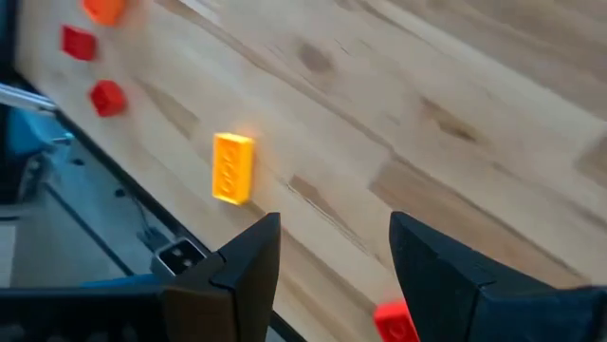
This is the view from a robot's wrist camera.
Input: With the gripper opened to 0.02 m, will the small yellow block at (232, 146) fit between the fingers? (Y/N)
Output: N
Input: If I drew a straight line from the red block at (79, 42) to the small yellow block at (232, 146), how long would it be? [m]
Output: 0.252
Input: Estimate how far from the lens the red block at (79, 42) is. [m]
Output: 0.365
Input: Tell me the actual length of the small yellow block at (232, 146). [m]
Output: 0.069
